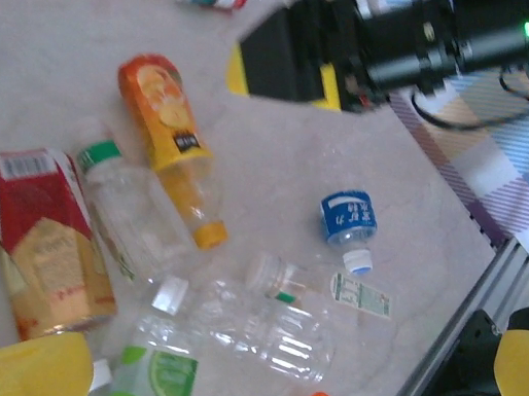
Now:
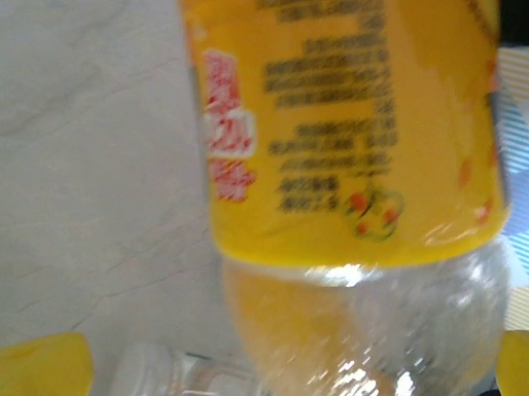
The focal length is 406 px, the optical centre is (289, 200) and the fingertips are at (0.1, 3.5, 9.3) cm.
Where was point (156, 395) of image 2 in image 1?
[270, 278]
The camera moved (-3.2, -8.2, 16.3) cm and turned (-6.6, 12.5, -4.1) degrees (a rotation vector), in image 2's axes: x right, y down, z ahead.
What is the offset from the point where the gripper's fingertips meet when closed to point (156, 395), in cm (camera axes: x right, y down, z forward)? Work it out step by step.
Same point in image 1: (270, 278)
Lens distortion: small
Without the rotation = (270, 278) rotated by (6.6, -12.5, 4.1) degrees = (176, 227)
Disparity in y = 227 - 395 = -168 px
Pixels from centre = 227 - 200 = 27 px
Depth = (focal length × move down - pixels from centre × move ahead) / disparity = (406 × (-8.2) - 27 × 16.3) / (-168) = (-3329.2 - 440.1) / (-168) = -3769.3 / (-168) = 22.4 cm
Right of the camera ≈ -7.4 cm
Down from the camera ≈ 10.9 cm
Offset = (right, down, depth) - fingertips = (-7.4, 10.9, 22.4) - (0.1, 3.5, 9.3) = (-7.5, 7.4, 13.1) cm
Between the fingers? no
